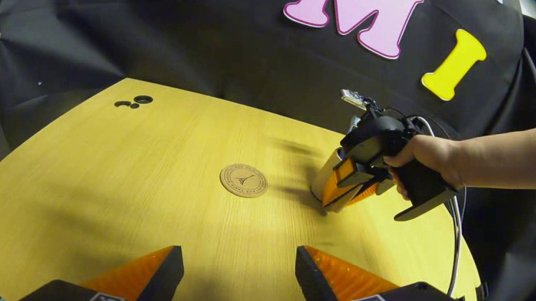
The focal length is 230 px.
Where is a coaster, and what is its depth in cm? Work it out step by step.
Position in the image: (244, 180)
Endpoints: (220, 173), (266, 188)
Size in pixels = √((266 − 220)² + (188 − 173)²) = 48 px
Real size ≈ 9.0 cm
Depth = focal length × real size ÷ size in pixels = 230 × 9.0 ÷ 48 = 43.1 cm
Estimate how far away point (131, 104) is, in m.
0.53
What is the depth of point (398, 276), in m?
0.29
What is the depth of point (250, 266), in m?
0.27
